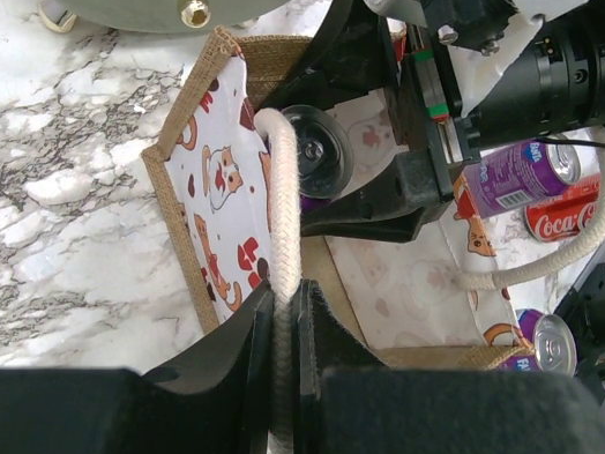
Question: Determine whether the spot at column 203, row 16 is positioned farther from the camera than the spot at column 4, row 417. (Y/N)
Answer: Y.

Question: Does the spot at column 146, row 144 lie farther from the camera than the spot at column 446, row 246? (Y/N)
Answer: Y.

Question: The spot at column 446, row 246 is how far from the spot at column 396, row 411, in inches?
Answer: 10.8

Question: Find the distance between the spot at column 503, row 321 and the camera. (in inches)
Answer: 10.7

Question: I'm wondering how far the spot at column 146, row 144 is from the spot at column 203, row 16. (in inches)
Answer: 4.0

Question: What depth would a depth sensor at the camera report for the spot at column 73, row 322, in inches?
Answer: 11.2

